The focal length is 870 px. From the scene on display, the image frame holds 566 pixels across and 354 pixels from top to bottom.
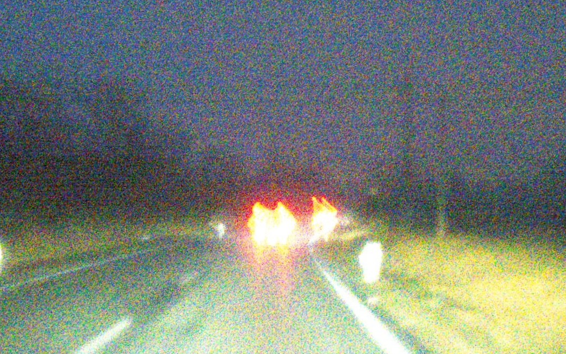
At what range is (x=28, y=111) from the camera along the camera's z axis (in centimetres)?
4747

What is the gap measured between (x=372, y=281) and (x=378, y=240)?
3.20ft

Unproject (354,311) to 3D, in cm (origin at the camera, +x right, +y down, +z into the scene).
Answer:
(120, 217, 1455)

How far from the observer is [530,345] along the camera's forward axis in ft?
35.3

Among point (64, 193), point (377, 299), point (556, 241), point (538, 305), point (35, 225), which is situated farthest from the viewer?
point (64, 193)

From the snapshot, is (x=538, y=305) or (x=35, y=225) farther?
(x=35, y=225)

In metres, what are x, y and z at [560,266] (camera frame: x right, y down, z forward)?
(5.57, 1.72, 17.39)

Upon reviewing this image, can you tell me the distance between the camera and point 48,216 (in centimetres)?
4139

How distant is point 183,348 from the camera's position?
1048 cm

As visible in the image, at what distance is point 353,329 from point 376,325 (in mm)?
462

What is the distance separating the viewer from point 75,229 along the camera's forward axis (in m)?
43.2

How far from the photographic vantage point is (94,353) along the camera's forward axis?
32.6 feet

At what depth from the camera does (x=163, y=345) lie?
10497 mm

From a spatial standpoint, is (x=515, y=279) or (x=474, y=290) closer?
(x=515, y=279)

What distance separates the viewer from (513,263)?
20252 millimetres

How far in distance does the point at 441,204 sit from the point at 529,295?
18038 mm

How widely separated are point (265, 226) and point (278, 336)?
35266 mm

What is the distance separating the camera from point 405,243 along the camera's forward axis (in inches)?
1377

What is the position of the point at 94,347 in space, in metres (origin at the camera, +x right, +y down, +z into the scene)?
(-2.24, 1.93, 10.19)

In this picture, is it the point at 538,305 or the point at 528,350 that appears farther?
the point at 538,305

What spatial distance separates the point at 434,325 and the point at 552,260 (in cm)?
637

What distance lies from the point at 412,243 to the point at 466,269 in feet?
35.9

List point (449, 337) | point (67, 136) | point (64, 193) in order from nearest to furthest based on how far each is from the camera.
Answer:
point (449, 337), point (64, 193), point (67, 136)
